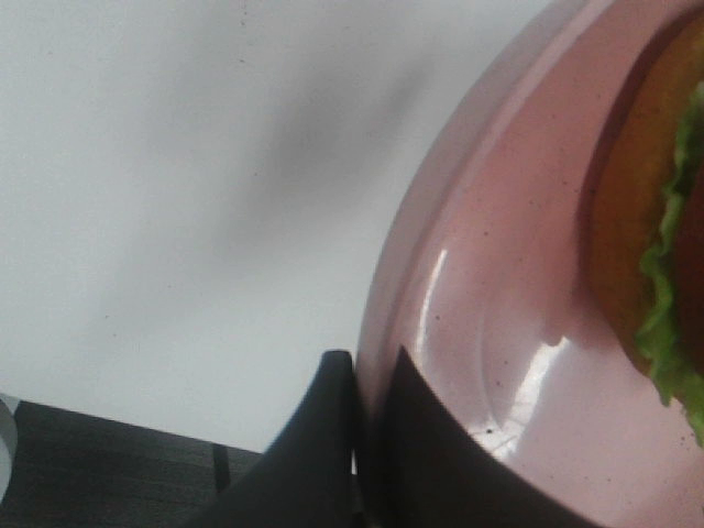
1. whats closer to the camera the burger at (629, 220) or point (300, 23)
the burger at (629, 220)
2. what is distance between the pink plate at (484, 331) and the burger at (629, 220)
4.2cm
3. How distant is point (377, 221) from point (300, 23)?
8.4cm
